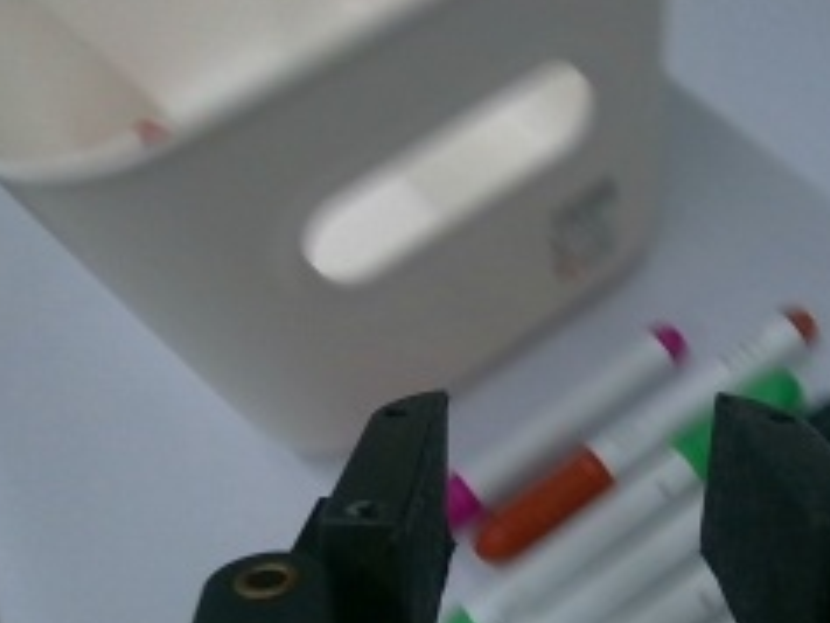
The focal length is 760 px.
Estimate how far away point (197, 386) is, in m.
0.30
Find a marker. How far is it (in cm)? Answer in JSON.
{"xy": [635, 435], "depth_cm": 24.3}
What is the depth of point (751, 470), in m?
0.09
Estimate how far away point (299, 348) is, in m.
0.21
